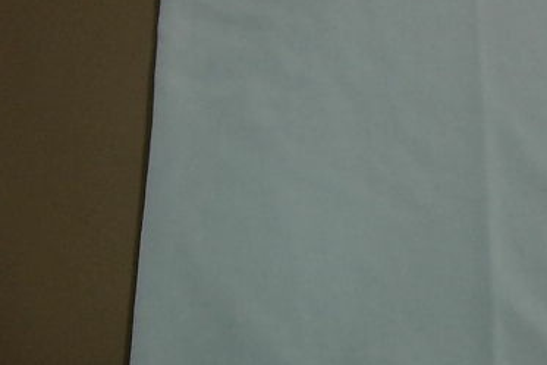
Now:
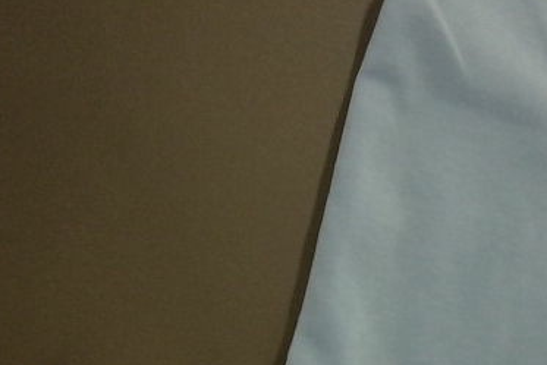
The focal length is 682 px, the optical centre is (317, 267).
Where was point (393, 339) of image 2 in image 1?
out of view
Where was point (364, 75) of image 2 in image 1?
out of view
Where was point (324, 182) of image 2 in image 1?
out of view
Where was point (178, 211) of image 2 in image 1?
out of view
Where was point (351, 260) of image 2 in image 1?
out of view
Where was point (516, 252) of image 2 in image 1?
out of view
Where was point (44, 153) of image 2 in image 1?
out of view
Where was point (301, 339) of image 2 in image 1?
out of view
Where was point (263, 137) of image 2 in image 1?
out of view
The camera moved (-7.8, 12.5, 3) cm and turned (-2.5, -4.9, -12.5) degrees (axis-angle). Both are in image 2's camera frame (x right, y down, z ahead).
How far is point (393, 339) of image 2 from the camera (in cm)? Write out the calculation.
Same point in image 1: out of view, so can't triangulate
Estimated depth: about 19.0 cm
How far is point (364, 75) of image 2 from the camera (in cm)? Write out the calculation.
Same point in image 1: out of view, so can't triangulate
Estimated depth: about 19.5 cm
